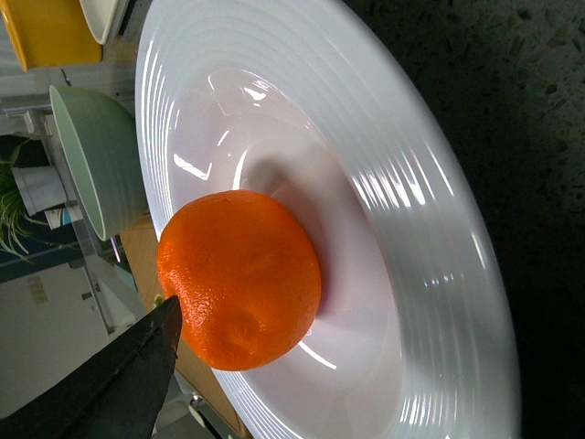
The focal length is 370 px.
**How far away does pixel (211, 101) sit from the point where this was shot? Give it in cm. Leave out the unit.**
14.9

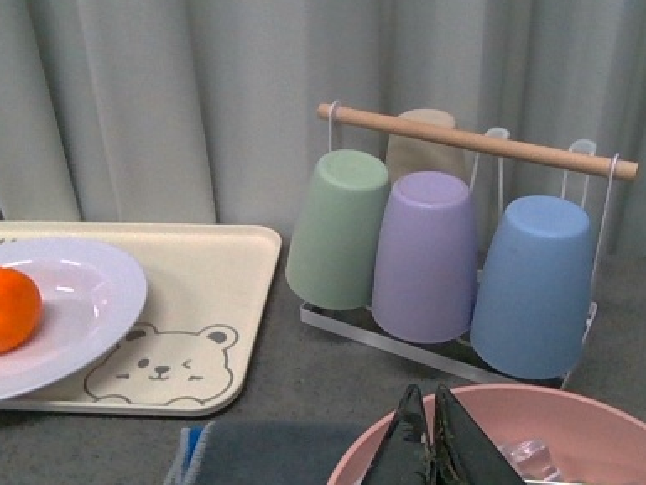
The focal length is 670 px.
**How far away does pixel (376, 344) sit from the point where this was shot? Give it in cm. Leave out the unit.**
55.7

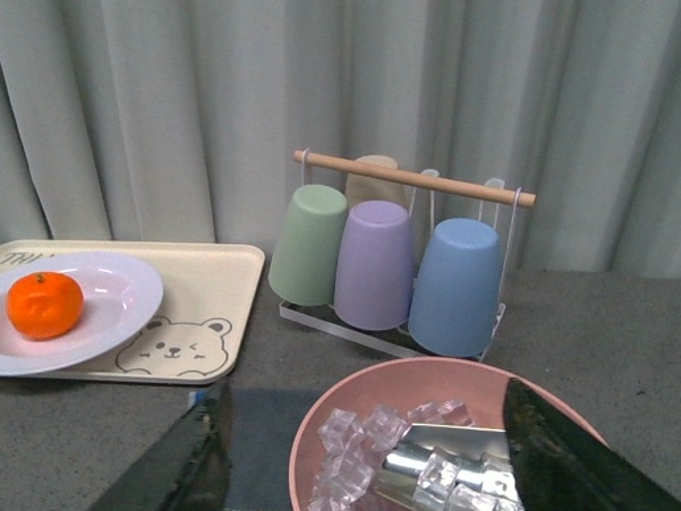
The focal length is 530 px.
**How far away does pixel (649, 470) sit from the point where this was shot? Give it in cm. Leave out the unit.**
43.5

